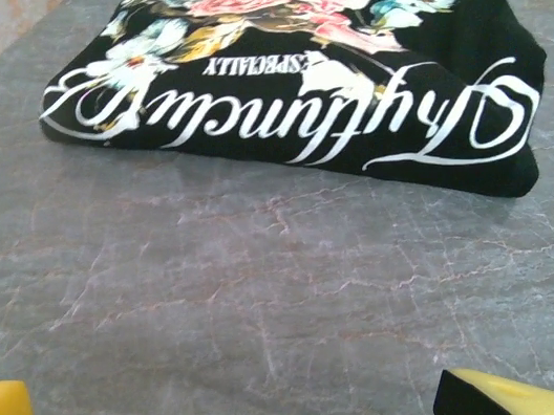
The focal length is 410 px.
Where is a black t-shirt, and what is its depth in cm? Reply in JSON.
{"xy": [403, 84], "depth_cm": 17.0}
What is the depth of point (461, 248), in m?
0.177
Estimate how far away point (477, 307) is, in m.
0.160
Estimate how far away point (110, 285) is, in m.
0.173
